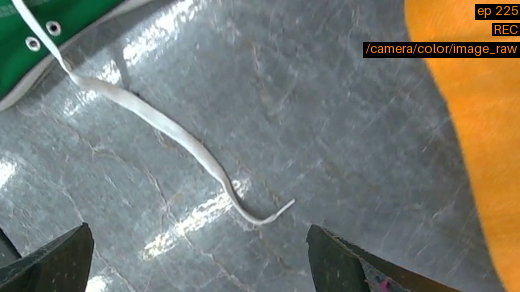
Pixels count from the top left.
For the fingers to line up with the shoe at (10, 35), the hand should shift 11.4 cm to the left.
